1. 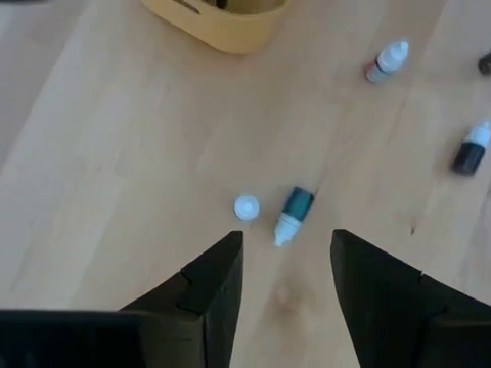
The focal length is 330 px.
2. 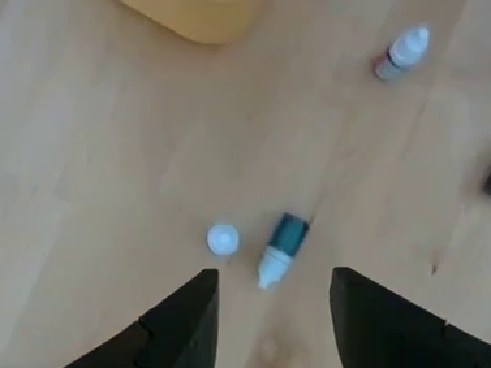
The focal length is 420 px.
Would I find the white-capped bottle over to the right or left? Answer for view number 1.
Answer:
right
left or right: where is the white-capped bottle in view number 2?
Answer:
right
